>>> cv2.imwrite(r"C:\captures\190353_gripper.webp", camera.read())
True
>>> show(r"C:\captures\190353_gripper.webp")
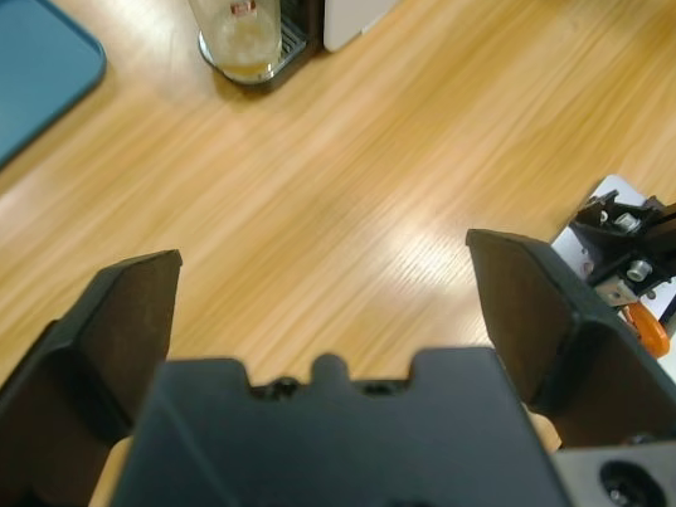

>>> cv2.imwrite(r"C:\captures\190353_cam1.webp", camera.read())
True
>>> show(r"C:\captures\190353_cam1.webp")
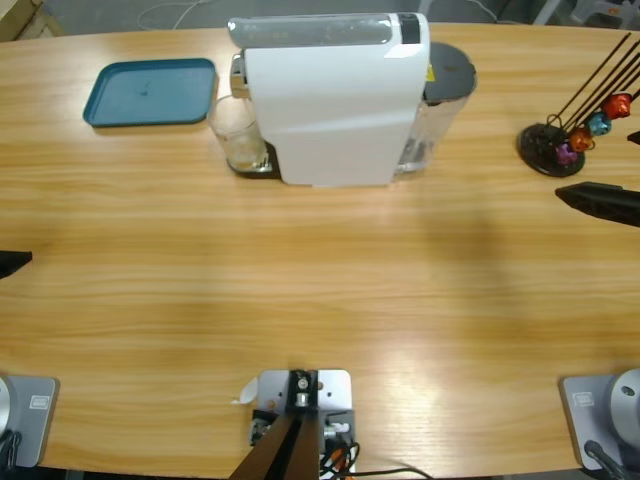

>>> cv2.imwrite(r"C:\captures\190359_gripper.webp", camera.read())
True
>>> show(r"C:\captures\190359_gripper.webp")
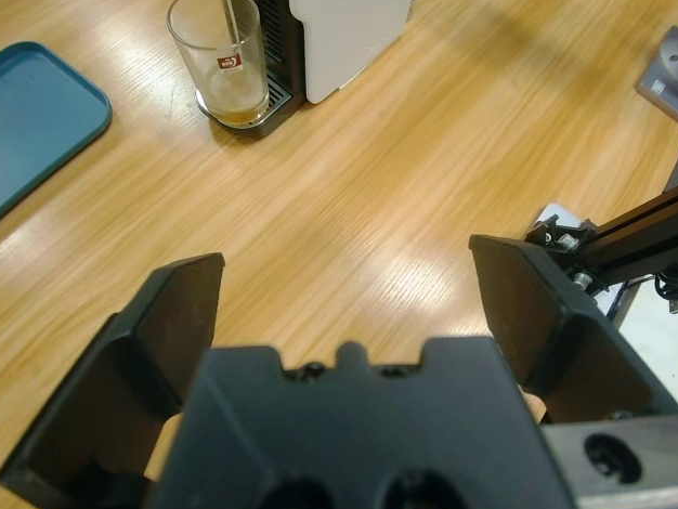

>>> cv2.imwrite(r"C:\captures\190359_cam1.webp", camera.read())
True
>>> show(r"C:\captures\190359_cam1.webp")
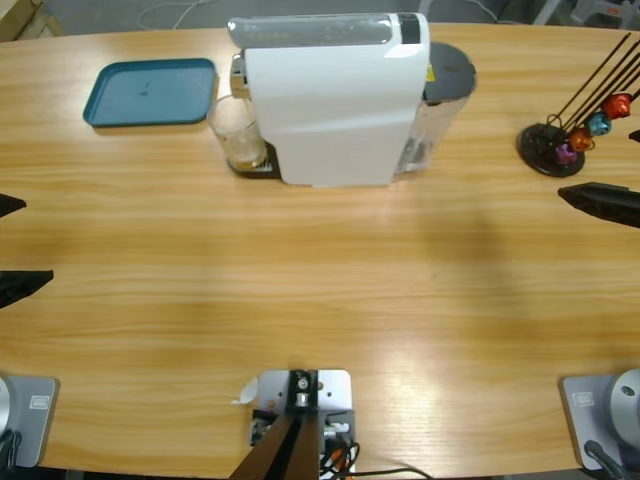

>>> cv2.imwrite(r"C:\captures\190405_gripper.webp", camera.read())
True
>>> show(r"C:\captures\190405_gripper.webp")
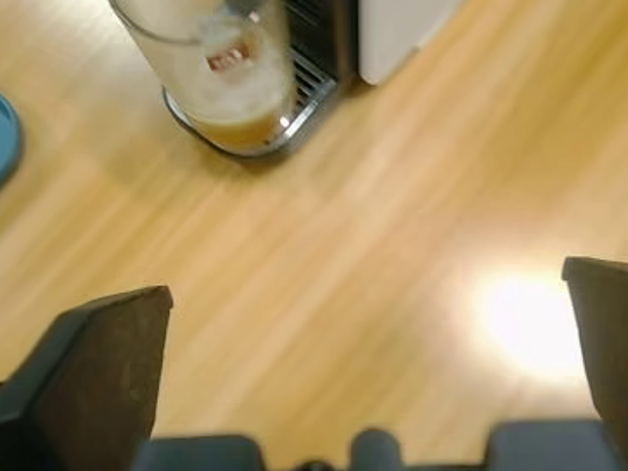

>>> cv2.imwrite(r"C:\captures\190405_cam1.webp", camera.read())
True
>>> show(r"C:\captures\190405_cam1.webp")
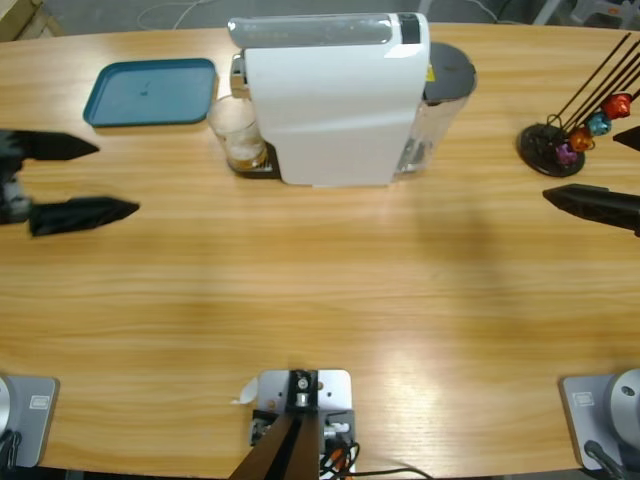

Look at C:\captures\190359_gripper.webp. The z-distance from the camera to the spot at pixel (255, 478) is 0.040 m.
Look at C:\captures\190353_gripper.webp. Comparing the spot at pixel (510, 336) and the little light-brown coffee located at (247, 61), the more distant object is the little light-brown coffee located at (247, 61).
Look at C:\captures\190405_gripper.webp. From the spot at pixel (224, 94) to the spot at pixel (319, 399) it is 0.162 m.
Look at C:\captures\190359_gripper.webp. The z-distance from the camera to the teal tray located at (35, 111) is 0.348 m.
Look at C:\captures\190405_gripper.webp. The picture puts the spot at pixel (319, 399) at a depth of 0.278 m.
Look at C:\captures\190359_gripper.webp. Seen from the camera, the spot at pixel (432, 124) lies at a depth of 0.392 m.
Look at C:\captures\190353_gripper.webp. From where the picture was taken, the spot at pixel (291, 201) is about 0.341 m away.
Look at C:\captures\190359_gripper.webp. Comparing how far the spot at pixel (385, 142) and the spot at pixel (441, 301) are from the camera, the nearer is the spot at pixel (441, 301).
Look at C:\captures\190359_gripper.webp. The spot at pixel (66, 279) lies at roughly 0.296 m from the camera.
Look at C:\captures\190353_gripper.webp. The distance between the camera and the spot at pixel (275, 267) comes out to 0.325 m.
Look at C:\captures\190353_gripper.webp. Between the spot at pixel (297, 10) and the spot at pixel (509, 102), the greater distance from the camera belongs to the spot at pixel (509, 102).
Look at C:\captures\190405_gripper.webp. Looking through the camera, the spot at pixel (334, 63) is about 0.307 m away.
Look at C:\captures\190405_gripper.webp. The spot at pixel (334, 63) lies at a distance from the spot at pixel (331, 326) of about 0.147 m.
